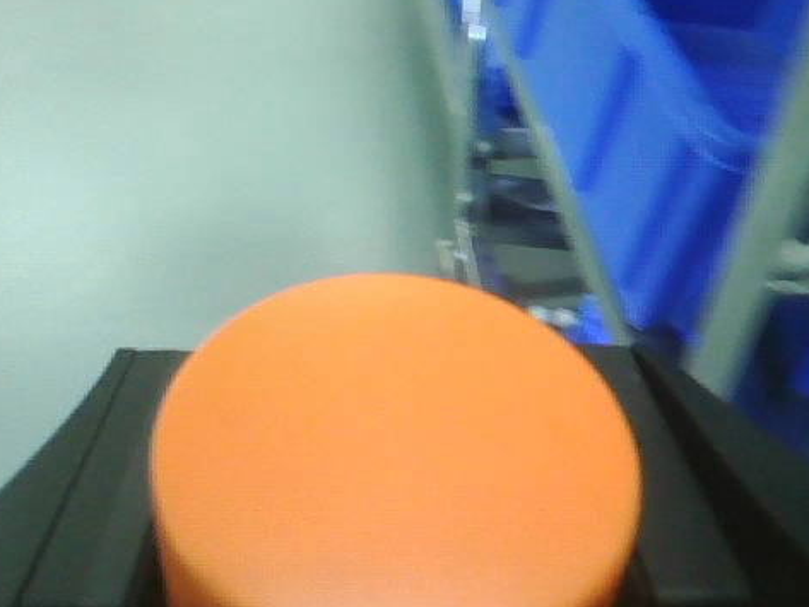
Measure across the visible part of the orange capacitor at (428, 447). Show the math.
Actual span ≈ 5.0 cm
Edge pixels: (153, 447), (635, 447)
Span in pixels = 635 - 153 = 482 px
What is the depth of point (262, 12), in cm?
222.2
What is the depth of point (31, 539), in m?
0.079
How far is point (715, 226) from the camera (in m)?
0.505
